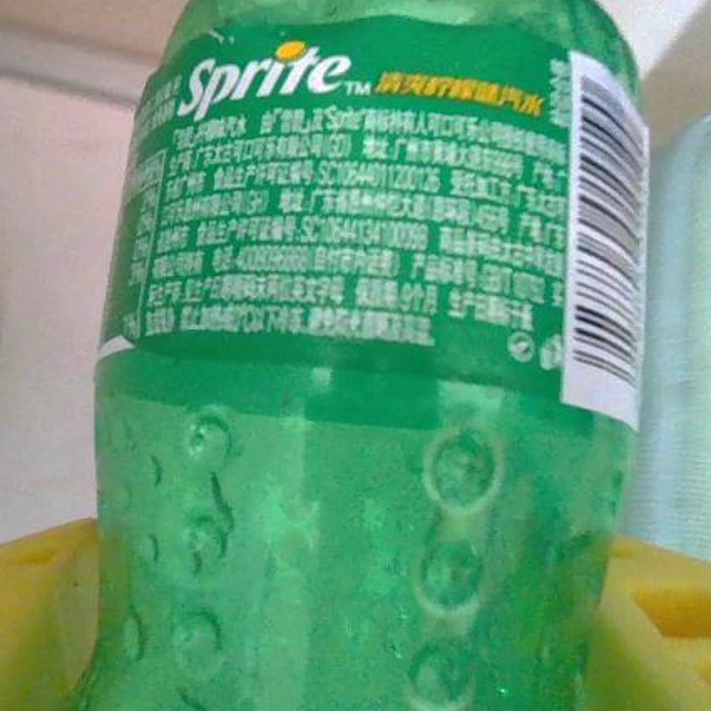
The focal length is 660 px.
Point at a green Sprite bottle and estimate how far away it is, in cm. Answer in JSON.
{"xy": [372, 358], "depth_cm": 5.8}
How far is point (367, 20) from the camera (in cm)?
6.4
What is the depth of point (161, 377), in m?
0.064
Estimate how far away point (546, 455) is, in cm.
6.0
